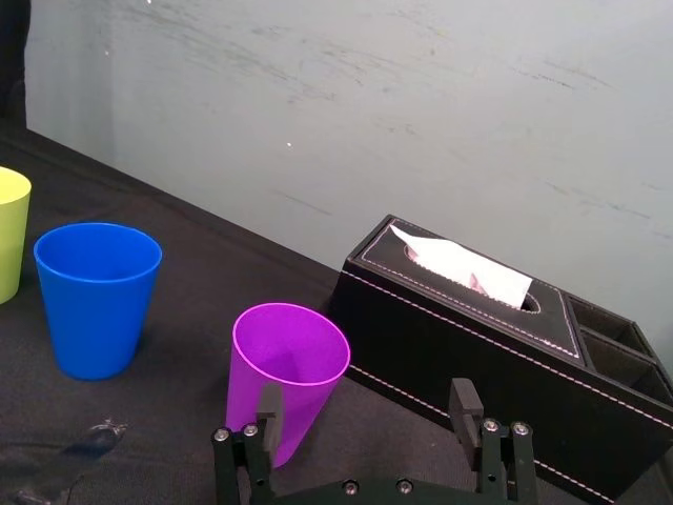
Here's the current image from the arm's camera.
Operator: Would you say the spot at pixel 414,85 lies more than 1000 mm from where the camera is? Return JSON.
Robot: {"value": false}
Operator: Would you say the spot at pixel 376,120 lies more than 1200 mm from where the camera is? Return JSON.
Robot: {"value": false}
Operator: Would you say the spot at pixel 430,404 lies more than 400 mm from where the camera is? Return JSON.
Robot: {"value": false}
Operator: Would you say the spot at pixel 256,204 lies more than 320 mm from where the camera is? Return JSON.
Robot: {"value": true}
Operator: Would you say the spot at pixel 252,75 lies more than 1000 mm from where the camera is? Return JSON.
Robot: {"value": false}
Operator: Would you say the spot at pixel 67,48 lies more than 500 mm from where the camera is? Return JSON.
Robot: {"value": true}
